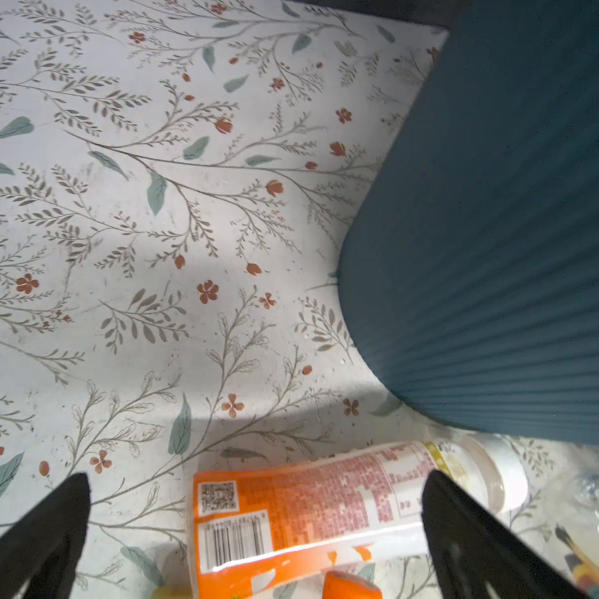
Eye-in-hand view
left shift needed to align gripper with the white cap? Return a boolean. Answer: False
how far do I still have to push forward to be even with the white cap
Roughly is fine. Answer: 7 centimetres.
